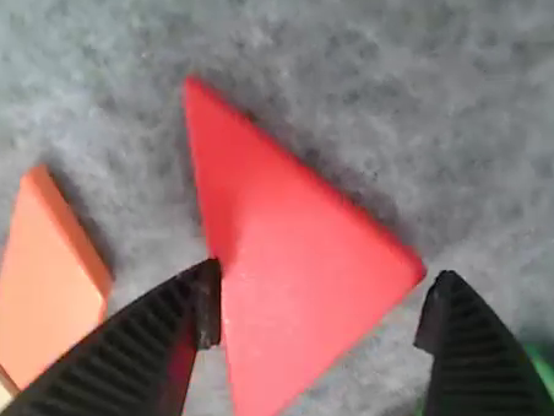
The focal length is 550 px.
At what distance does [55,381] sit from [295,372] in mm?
64

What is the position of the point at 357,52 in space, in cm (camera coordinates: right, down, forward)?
(1.7, -3.3, 11.5)

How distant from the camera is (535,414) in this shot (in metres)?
0.086

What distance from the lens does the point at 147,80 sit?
0.120 meters

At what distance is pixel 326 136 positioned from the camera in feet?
0.405

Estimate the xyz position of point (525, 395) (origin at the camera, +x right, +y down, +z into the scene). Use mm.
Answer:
(39, 29, 90)

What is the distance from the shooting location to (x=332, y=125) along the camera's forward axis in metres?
0.122

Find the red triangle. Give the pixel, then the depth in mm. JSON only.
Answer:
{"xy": [294, 261], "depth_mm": 127}

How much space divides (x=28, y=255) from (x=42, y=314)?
1.6cm

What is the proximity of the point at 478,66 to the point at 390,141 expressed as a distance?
0.077 feet

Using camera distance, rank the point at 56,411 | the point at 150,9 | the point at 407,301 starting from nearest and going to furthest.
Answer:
1. the point at 56,411
2. the point at 150,9
3. the point at 407,301

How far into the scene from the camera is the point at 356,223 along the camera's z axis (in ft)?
0.399

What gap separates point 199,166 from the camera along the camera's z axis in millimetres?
123

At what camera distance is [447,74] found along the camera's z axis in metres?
0.116

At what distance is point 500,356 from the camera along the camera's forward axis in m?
0.098

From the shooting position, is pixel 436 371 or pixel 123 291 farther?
pixel 123 291

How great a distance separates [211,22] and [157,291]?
57 mm

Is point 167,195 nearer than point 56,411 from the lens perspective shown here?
No
